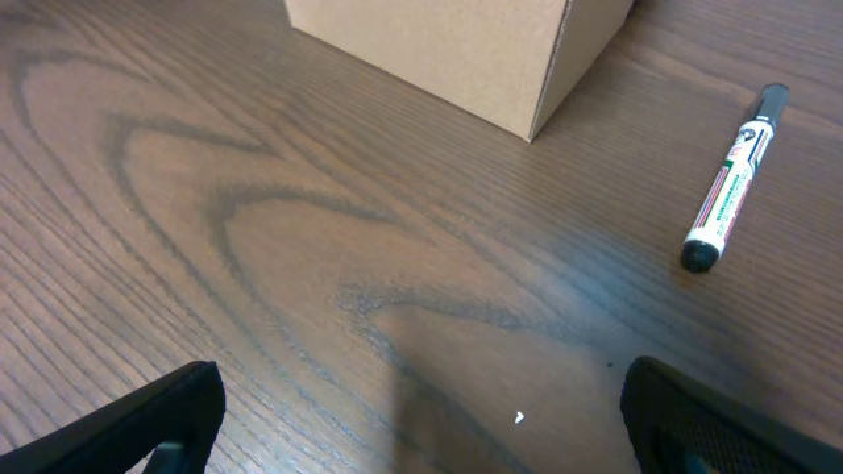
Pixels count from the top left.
How far must I translate sideways so my jaws align with the marker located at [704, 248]? Round it.
right 0.13 m

Along the gripper's pointing direction, how far is the fingertip plane from the marker? Round it.
0.10 m

